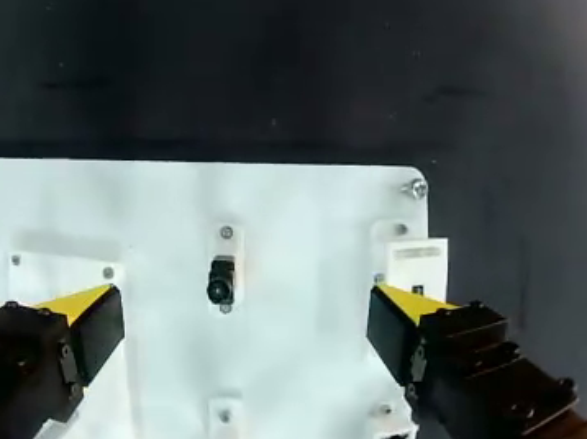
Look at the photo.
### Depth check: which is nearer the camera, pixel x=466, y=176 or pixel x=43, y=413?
Pixel x=43, y=413

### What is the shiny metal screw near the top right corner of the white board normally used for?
It is normally used for fastening things together.

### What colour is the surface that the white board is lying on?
Black

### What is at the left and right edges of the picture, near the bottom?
They are the black and yellow fingers of a gripper.

